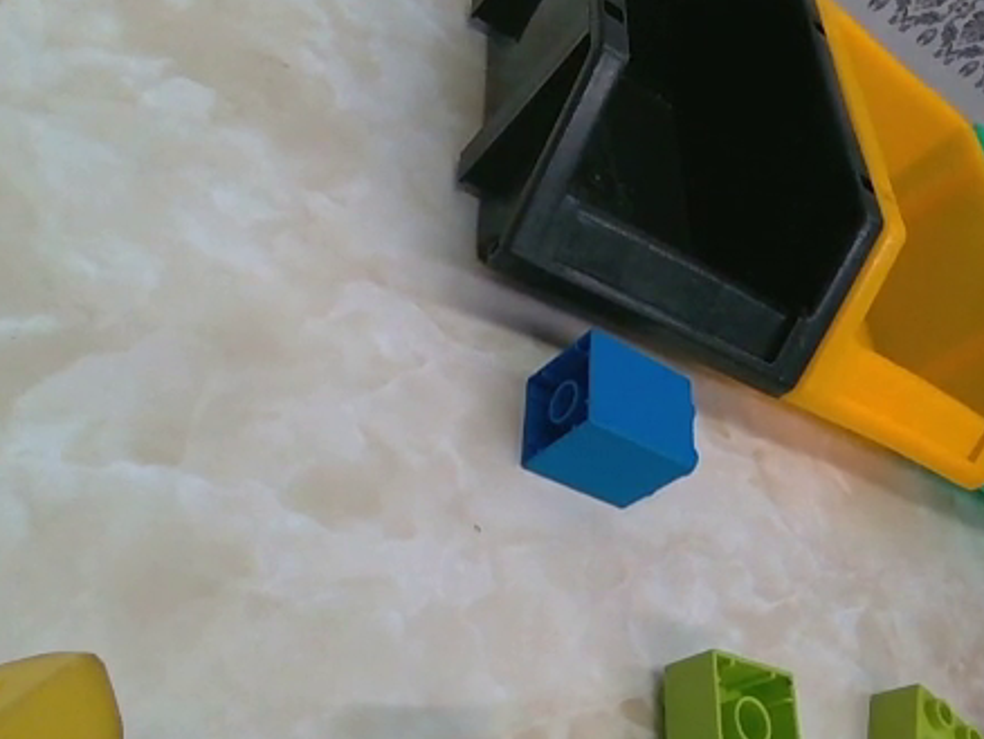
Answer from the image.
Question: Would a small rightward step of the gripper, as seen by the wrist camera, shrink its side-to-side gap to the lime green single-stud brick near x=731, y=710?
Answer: yes

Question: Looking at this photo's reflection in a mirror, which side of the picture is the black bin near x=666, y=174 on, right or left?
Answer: left

